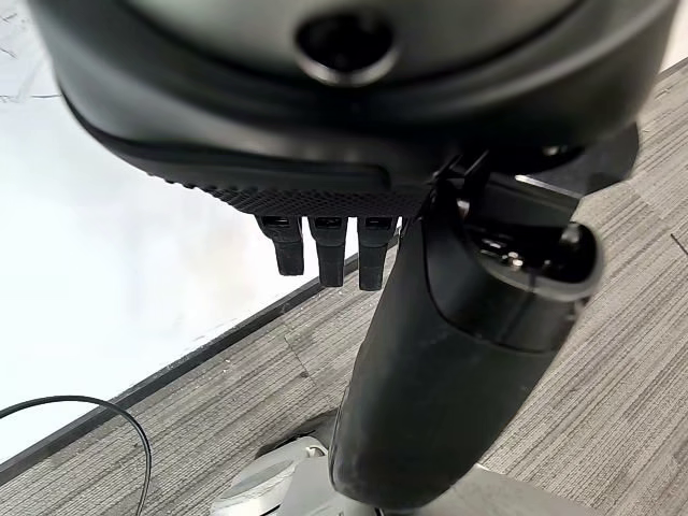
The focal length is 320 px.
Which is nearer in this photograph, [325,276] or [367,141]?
[367,141]

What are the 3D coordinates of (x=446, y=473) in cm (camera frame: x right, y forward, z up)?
(2.2, 8.2, -5.1)

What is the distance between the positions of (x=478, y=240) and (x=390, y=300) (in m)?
0.023

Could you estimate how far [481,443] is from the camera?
7.6cm

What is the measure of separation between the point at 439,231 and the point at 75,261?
0.409 meters

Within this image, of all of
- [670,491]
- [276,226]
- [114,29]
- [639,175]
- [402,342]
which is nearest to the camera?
[114,29]

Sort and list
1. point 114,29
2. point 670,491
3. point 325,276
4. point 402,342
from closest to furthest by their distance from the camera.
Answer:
point 114,29 → point 402,342 → point 325,276 → point 670,491

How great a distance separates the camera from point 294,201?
8.0 cm

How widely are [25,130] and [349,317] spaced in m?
0.527

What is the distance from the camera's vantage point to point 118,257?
357mm

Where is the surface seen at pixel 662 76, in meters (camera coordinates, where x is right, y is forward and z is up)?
(0.983, 1.035, 0.626)

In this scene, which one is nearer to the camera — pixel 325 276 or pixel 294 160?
pixel 294 160

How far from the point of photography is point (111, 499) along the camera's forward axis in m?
0.524

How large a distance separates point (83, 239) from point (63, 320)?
126 mm

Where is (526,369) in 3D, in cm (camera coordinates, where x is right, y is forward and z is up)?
(3.2, 6.2, -1.9)

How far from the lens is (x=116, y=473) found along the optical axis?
534 millimetres

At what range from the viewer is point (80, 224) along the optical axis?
30.9 centimetres

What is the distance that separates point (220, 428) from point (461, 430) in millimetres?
618

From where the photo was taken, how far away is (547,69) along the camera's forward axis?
0.140 feet

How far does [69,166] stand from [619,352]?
0.961 metres

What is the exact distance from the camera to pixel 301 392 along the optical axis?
61.3 centimetres

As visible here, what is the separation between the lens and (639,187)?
86.7 cm

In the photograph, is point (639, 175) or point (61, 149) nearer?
point (61, 149)
